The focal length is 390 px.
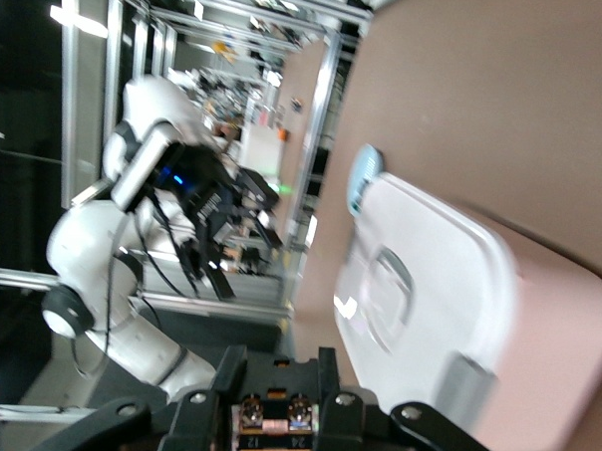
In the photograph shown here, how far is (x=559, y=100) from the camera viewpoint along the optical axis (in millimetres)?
426

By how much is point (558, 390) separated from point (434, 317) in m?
0.123

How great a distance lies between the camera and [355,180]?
1035 mm

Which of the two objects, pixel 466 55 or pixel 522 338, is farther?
pixel 466 55

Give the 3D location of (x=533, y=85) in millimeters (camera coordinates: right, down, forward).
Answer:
(289, -175, 471)

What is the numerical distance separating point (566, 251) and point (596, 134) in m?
0.119

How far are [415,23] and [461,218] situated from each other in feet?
2.384

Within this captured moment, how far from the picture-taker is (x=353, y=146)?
1.175 m

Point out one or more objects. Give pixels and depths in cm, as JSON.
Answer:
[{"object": "switch", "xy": [464, 392], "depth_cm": 27.5}, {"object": "white box", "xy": [438, 310], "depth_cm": 32.2}]

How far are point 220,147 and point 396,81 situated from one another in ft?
1.916

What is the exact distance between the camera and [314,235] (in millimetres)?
1454

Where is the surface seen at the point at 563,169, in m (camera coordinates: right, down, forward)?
(0.281, -0.060, 0.404)

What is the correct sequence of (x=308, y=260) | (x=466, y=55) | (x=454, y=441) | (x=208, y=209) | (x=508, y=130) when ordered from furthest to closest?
(x=308, y=260) > (x=466, y=55) > (x=508, y=130) > (x=208, y=209) > (x=454, y=441)

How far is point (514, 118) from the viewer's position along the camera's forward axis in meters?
0.494

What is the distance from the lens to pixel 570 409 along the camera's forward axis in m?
0.333

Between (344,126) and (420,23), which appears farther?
(344,126)

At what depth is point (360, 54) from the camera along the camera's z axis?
4.164 feet

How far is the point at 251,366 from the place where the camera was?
0.140 meters
